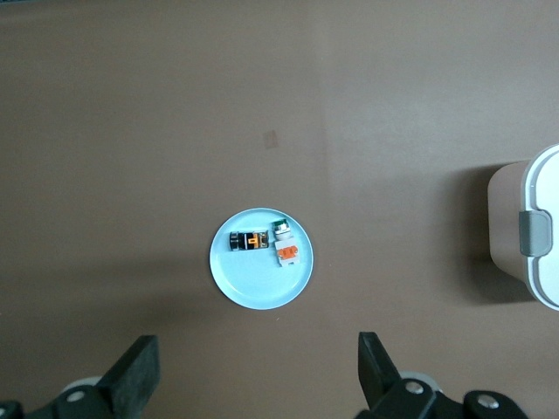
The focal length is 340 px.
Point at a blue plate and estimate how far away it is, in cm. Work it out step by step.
Pixel: (251, 277)
Edges: (210, 258), (313, 258)
Apparent size = 313 - 210 = 103 px
Real size: about 18.5 cm
Distance from the camera = focal length * real size / apparent size = 340 * 18.5 / 103 = 61.1 cm
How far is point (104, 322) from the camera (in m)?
0.631
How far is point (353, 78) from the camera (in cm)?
59.5
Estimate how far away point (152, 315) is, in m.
0.630
